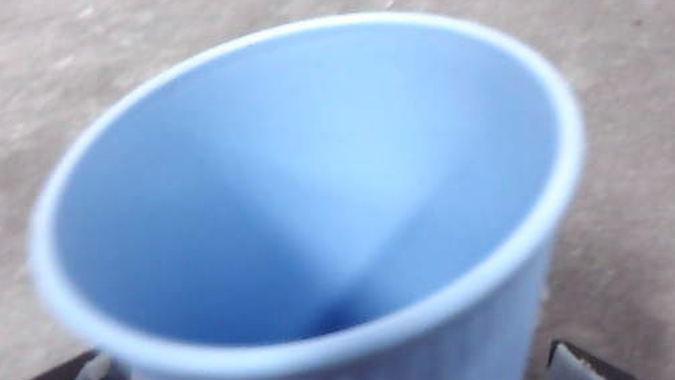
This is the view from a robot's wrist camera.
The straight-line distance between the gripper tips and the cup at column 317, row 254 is 3 cm.
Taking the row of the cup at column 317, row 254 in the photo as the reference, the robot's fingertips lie below it.
